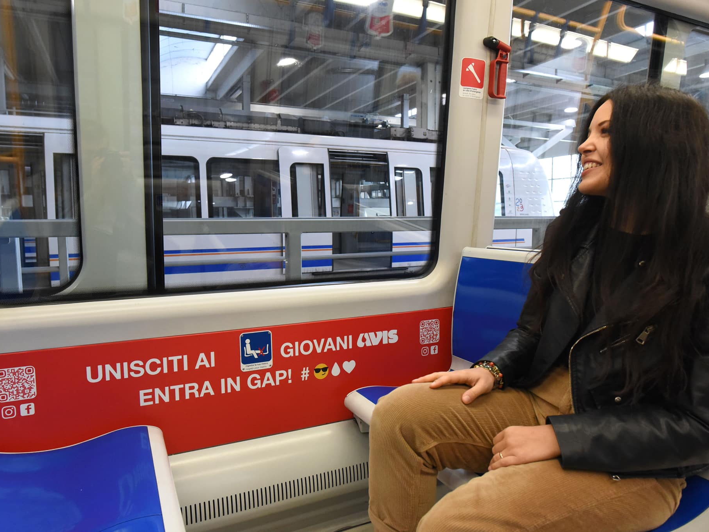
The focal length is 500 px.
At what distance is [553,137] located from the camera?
428cm

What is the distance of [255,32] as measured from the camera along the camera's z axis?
1.87 meters

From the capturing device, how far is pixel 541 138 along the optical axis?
431 cm

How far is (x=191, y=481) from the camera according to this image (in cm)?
163

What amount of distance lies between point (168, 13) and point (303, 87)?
566 mm

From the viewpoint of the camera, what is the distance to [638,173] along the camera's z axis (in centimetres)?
108

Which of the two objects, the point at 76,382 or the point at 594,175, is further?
the point at 76,382

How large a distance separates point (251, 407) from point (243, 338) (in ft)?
0.85

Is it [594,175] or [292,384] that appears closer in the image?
[594,175]

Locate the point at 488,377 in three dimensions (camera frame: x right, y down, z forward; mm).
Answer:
(346, 289, 1278)

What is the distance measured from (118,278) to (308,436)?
2.86ft

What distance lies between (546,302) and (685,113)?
546mm

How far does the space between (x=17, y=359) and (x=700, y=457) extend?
67.2 inches

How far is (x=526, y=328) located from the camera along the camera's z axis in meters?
1.42

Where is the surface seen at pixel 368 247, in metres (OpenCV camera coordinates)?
(0.08, -0.10, 2.64)

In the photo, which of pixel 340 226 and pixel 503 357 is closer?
pixel 503 357

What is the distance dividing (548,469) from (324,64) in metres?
1.68

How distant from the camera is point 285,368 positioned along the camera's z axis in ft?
5.89

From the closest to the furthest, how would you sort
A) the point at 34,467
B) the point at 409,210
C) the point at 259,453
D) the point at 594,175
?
the point at 594,175 → the point at 34,467 → the point at 259,453 → the point at 409,210

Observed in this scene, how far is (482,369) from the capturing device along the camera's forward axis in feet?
4.26

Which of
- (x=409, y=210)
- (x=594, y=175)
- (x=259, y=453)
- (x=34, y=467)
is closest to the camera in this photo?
(x=594, y=175)

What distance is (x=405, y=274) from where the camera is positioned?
6.86 ft

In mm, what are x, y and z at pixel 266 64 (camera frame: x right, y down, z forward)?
(-343, -787, 1942)
